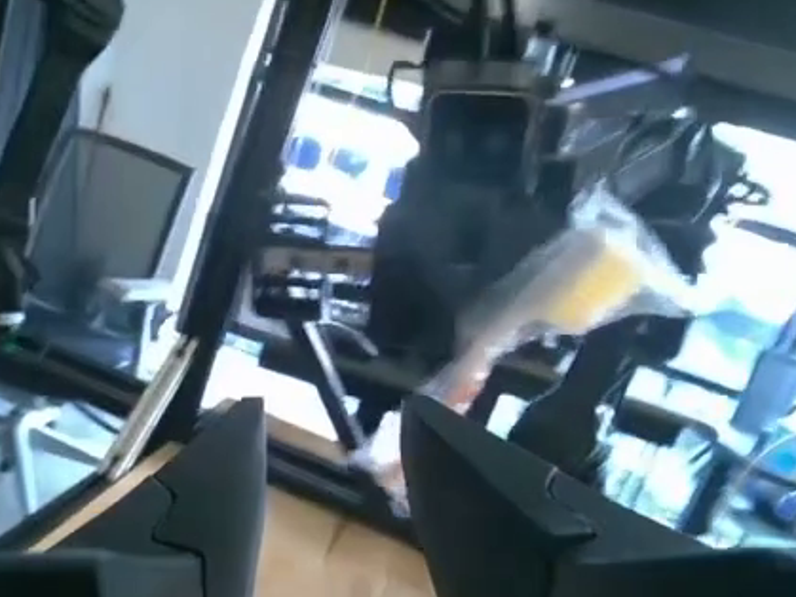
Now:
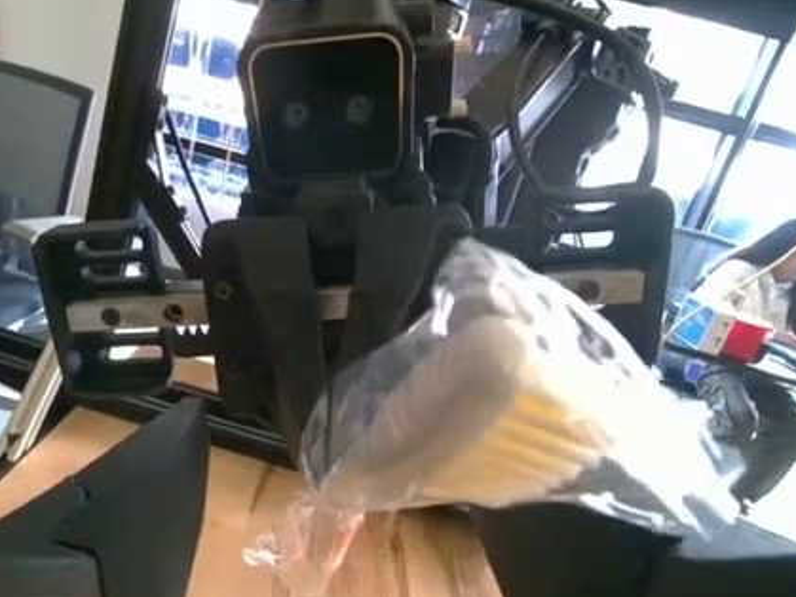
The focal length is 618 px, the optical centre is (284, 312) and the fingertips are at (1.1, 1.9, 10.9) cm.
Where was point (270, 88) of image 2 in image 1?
[440, 120]
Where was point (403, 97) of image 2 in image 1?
[528, 139]
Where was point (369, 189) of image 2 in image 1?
[497, 198]
